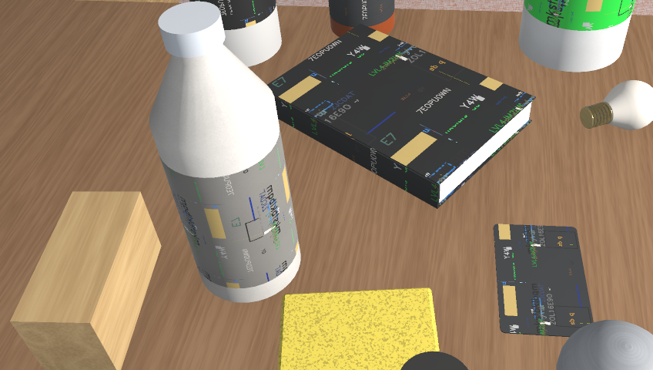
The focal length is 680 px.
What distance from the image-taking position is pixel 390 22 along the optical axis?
25.06 inches

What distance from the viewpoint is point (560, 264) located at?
16.98 inches

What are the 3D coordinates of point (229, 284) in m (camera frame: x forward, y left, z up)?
(0.418, 0.060, -0.061)

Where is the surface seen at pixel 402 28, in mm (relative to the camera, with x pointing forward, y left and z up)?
(644, -72, 149)

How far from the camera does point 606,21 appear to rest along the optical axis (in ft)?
1.775

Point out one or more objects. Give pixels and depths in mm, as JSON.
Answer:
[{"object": "block", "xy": [89, 283], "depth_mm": 383}, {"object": "card", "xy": [540, 280], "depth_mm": 423}, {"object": "bulb", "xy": [622, 107], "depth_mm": 494}, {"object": "bottle", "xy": [224, 159], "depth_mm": 347}]

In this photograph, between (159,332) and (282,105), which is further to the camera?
(282,105)

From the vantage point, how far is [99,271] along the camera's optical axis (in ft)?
1.275

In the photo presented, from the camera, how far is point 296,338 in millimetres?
369

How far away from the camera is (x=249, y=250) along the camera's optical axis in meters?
0.397

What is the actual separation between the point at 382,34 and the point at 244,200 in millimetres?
283

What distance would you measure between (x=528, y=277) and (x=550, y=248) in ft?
0.094

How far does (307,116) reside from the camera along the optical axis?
527 millimetres

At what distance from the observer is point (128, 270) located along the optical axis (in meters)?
0.415

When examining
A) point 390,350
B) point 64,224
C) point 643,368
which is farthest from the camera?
point 64,224

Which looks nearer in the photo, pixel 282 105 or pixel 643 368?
pixel 643 368

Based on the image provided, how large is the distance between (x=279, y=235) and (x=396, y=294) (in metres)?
0.078

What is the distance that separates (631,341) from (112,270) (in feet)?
0.915
